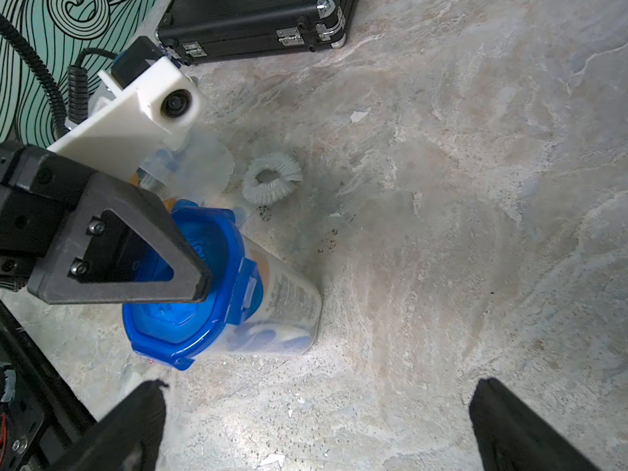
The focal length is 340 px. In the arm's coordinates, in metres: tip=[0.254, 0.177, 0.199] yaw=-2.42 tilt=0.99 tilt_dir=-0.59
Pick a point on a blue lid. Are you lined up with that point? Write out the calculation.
Blue lid: at (185, 330)
Where the gripper would land if lowered vertically: (406, 398)
Gap right in the picture ≈ -0.092 m
Gap up in the picture ≈ 0.028 m
Picture right, in the arm's axes = (cos(yaw), sin(yaw)) = (cos(-2.42), sin(-2.42)) = (-0.751, -0.661)
Picture up, in the arm's axes = (-sin(yaw), cos(yaw)) = (0.661, -0.751)
Move = gap right * picture right + gap up * picture up = -0.092 * (-0.751, -0.661) + 0.028 * (0.661, -0.751) = (0.088, 0.040) m
Goal = tip + move = (0.254, 0.177) + (0.088, 0.040) = (0.342, 0.217) m
Distance to move = sqrt(0.088^2 + 0.040^2) = 0.097 m
Lined up (within 0.02 m)? 0.097 >= 0.02, so no
